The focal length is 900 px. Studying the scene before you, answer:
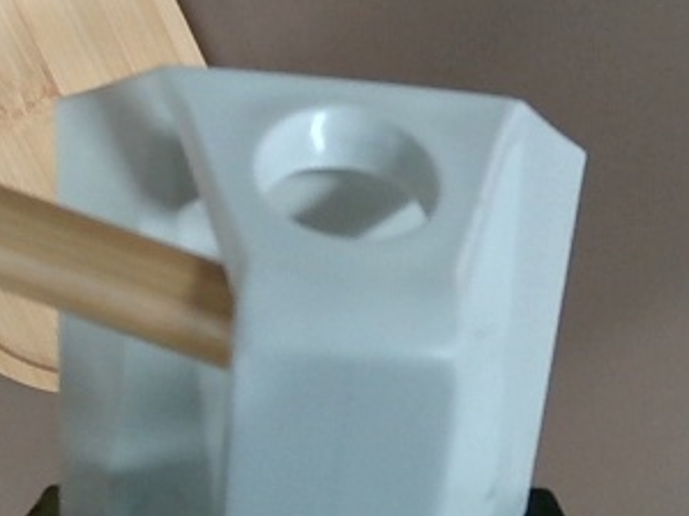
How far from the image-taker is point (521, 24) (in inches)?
14.76

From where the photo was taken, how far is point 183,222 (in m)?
0.11

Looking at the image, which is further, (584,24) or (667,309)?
(667,309)

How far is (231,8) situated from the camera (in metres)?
0.34

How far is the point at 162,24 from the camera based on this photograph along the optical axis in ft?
1.09

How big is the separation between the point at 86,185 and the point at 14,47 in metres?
0.24

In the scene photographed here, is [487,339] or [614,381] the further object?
[614,381]

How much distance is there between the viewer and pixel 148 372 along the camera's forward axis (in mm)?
114

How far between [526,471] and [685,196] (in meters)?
0.32

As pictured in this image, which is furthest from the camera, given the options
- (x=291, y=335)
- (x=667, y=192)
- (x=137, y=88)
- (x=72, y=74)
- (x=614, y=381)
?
(x=614, y=381)

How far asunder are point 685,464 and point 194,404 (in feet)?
1.41

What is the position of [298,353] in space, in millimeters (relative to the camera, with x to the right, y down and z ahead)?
(-5, 10, 95)

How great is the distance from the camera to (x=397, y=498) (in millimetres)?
103

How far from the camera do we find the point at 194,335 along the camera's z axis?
92 mm

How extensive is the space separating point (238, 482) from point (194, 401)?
0.02m

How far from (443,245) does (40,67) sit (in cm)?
26.4

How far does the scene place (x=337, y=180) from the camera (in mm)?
122

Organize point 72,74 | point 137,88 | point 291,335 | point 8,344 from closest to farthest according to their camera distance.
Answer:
1. point 291,335
2. point 137,88
3. point 72,74
4. point 8,344

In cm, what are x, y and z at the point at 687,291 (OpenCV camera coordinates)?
(17.1, 1.7, 44.4)

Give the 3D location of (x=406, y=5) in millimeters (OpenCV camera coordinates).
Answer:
(25, -103, 361)

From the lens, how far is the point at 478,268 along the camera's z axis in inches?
4.42
